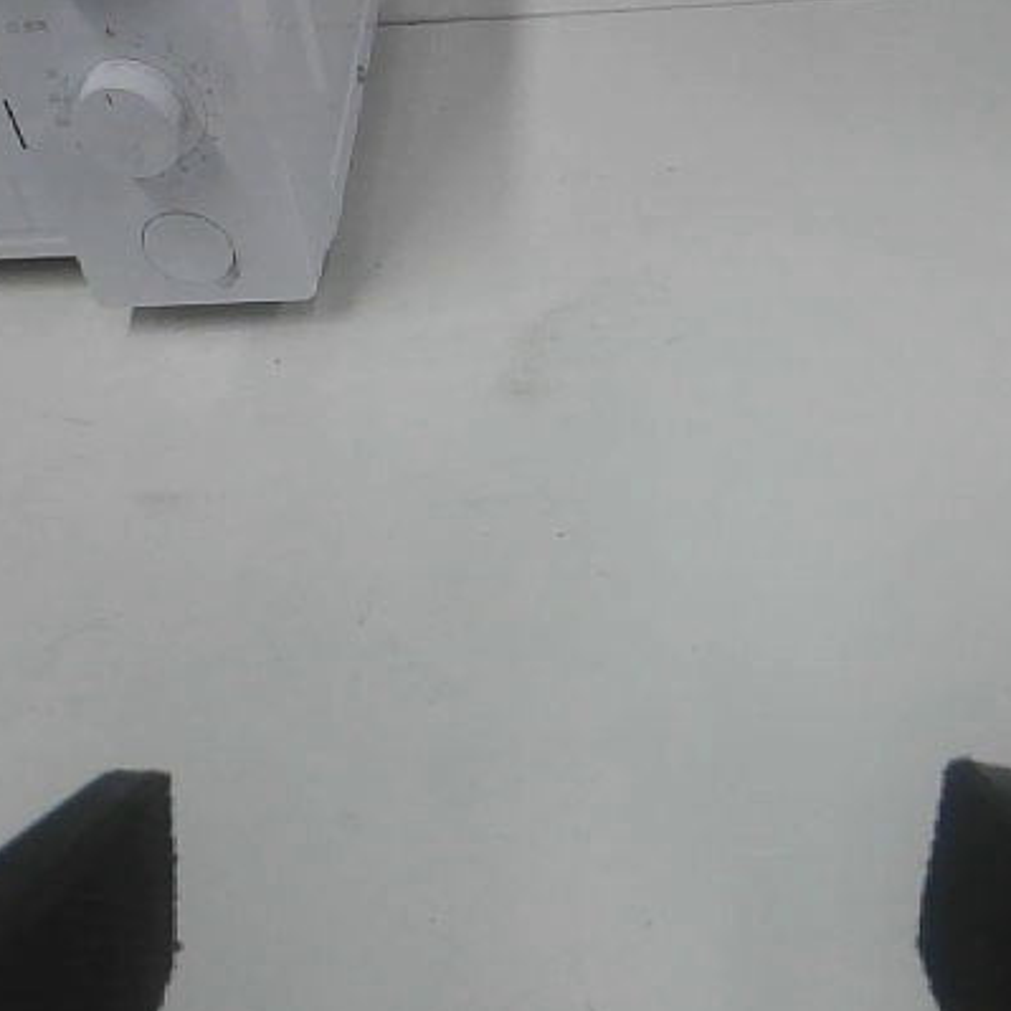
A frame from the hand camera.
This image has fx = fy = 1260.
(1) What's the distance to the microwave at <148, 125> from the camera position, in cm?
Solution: 44.0 cm.
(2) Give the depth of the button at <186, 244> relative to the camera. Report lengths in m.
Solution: 0.499 m.
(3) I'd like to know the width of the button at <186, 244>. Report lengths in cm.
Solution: 3.6 cm.
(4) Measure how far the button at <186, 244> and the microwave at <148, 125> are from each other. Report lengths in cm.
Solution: 6.5 cm.
